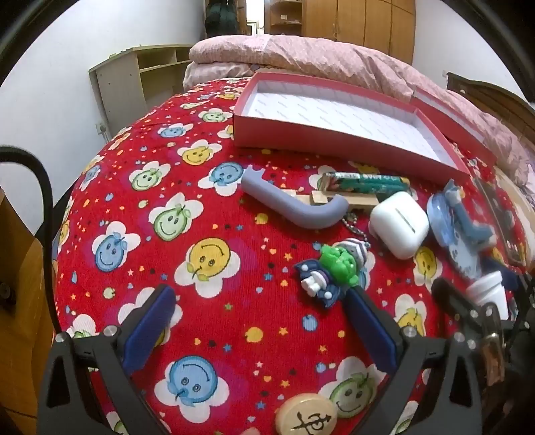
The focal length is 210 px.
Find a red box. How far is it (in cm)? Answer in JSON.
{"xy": [353, 116], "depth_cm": 23.3}
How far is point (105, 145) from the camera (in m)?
0.218
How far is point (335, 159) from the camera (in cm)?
17.4
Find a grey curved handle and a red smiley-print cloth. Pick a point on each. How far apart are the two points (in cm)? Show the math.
Grey curved handle: pixel (305, 216), depth ≈ 12.2 cm
Red smiley-print cloth: pixel (158, 209), depth ≈ 14.2 cm
Gap in the image plane ≈ 10.4 cm
Depth gap = 14.2 − 12.2 = 2.0 cm
Distance = √(gap in the image plane² + depth gap²) = √(10.4² + 2.0²) = 10.6 cm
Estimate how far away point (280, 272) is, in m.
0.118
